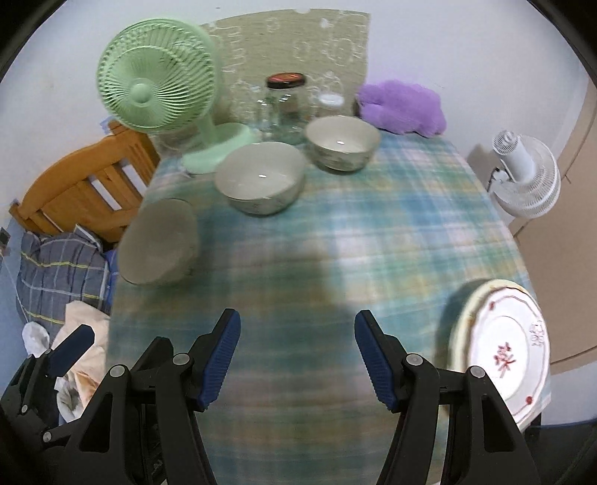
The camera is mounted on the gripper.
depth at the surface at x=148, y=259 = 26 cm
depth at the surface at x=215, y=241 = 32 cm
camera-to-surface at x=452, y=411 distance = 6 cm
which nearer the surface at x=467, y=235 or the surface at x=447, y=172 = the surface at x=467, y=235
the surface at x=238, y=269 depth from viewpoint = 30 cm
